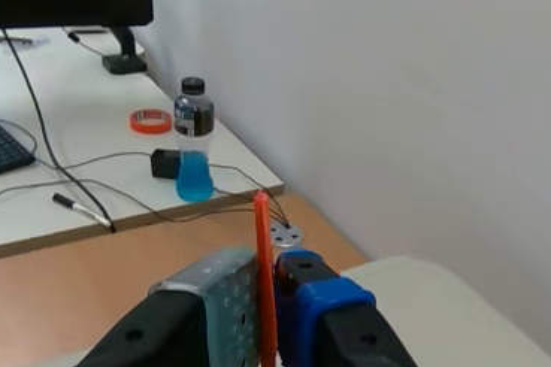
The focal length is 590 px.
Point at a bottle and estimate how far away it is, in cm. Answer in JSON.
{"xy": [191, 108], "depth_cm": 96.3}
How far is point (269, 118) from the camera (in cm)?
117.7
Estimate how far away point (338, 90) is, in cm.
96.7
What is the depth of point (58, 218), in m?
0.981
